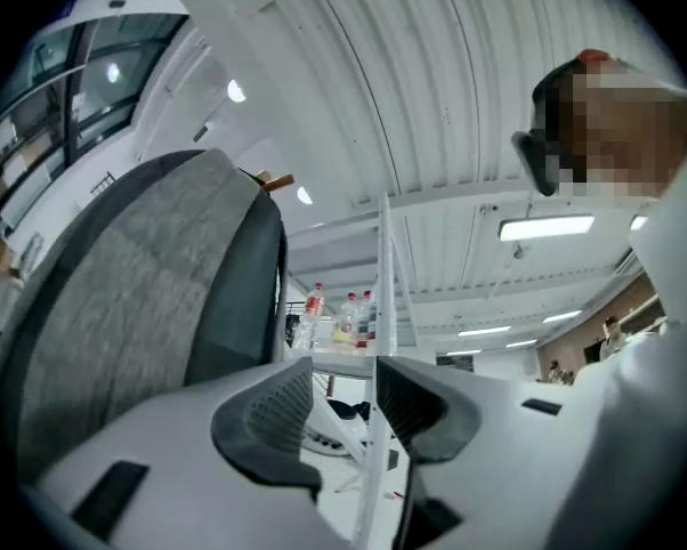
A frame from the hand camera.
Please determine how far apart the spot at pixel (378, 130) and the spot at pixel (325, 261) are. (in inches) Roughly 42.5 inches in a straight line.
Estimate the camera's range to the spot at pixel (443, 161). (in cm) Somewhere near 114.4 centimetres.
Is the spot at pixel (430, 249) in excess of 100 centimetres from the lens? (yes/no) Yes
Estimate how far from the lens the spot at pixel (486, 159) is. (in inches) Somewhere near 40.3 inches.
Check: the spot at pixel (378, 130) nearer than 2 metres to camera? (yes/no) Yes
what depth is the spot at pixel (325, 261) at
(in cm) Approximately 78.3 centimetres.
